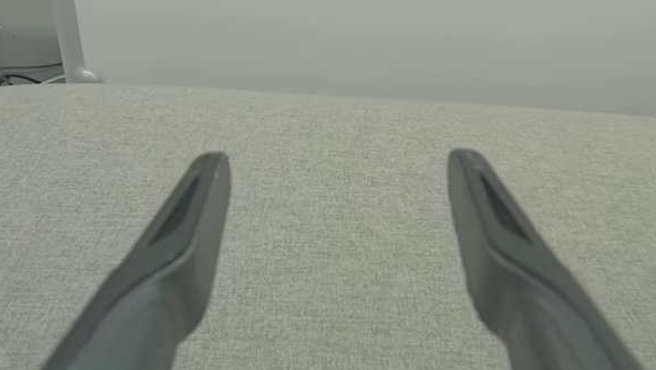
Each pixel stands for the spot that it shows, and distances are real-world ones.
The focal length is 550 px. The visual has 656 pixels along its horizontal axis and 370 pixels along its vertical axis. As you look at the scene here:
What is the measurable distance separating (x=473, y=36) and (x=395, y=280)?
0.389 m

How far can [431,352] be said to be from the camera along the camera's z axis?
24.0 cm

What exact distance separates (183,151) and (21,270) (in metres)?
0.118

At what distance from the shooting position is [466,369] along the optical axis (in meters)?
0.234

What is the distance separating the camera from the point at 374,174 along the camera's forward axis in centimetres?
33.7

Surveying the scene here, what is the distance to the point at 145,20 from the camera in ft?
1.829

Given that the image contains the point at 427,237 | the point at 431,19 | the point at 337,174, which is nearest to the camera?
the point at 427,237

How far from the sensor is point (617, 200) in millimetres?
337

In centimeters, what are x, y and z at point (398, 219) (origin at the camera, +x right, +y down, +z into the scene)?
(3.8, 1.8, 30.4)

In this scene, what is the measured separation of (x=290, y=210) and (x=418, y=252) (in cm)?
7.2

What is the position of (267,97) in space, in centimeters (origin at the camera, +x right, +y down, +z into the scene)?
(-4.6, -6.7, 41.4)

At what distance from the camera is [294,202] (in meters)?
0.310

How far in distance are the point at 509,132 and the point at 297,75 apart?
0.277m

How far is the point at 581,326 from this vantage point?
74mm

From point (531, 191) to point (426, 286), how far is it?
0.110m

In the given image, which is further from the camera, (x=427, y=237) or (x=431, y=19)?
(x=431, y=19)

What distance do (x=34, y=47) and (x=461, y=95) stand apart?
1105 millimetres

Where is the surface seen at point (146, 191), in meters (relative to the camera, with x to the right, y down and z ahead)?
(-0.103, 0.003, 0.312)

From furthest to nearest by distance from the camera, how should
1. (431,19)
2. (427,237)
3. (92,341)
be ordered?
(431,19)
(427,237)
(92,341)

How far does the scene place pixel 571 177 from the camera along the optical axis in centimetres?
35.2

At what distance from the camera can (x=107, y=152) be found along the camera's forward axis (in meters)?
0.342

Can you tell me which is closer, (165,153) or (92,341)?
(92,341)
